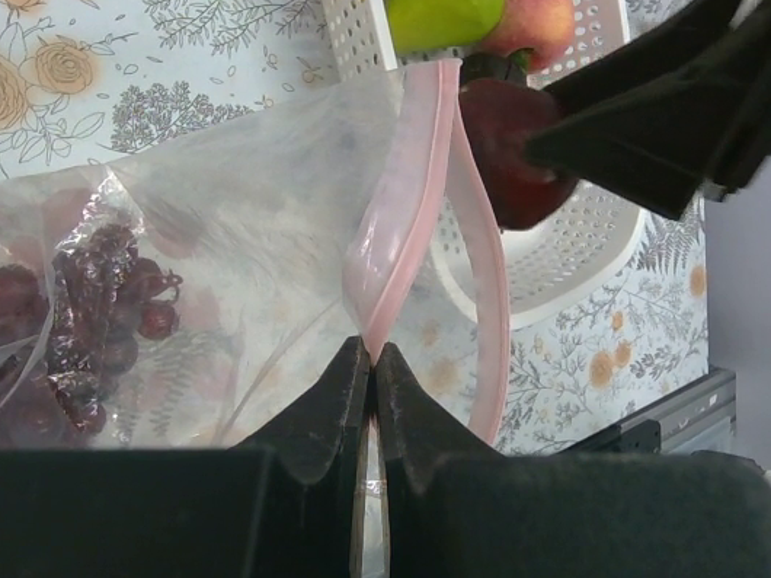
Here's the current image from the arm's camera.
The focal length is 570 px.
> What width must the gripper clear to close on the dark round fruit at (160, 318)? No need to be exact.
2 cm
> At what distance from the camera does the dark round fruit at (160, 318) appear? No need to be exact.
33 cm
